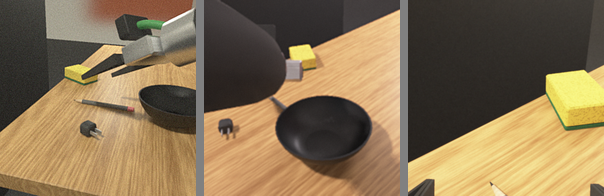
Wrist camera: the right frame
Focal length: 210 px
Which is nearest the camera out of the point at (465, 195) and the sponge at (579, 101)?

point at (465, 195)

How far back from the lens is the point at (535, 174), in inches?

8.5

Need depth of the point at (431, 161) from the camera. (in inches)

9.5

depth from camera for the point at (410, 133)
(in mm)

614

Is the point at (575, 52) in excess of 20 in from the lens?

yep

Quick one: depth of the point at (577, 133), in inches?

10.3

